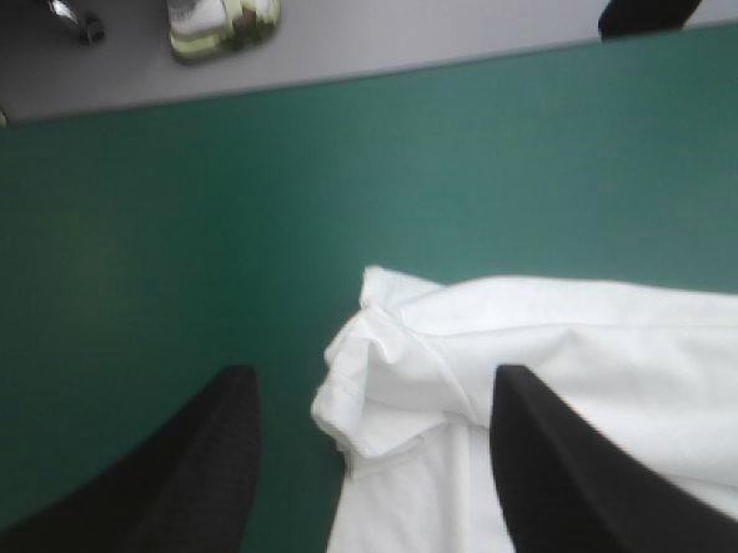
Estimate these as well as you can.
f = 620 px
straight-line distance the surface at (160,66) to the surface at (362,122) (metres): 1.11
the surface at (191,83)–the surface at (441,431) distance (metres): 1.21
the surface at (324,35) distance to camera (metres): 1.38
